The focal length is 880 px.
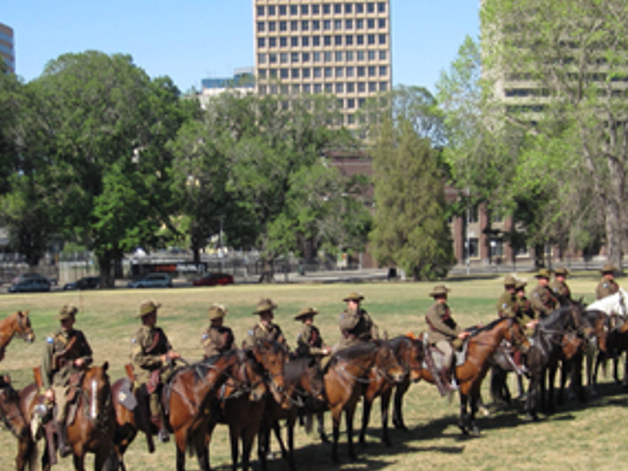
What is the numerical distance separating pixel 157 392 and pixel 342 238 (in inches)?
1986

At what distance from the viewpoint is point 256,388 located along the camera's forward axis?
1178 centimetres

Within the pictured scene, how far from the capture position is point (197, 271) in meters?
75.9

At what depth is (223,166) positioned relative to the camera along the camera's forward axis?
64667mm

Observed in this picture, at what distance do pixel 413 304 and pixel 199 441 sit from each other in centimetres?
2696

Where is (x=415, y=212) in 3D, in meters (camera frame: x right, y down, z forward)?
(6.47, -1.50, 56.85)

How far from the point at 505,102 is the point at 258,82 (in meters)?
26.7

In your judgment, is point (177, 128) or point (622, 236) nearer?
point (622, 236)

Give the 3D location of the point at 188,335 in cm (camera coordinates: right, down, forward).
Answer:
(-430, 341, 3012)

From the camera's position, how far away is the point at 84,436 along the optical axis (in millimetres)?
10741

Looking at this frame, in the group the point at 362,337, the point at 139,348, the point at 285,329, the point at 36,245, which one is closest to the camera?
the point at 139,348

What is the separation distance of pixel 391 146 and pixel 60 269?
35775 mm

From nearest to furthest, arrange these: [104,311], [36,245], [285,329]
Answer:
[285,329], [104,311], [36,245]

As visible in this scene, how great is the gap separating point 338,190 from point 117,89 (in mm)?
16992

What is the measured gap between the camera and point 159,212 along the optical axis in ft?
204

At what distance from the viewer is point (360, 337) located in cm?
1488

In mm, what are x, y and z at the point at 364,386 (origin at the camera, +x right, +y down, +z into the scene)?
(761, 2284, 13509)

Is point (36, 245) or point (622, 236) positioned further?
point (36, 245)

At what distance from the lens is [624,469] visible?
40.9ft

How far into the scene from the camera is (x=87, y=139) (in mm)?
58708

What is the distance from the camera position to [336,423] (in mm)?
13551

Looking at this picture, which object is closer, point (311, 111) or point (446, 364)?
point (446, 364)

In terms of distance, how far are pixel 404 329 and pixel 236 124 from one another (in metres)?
42.4
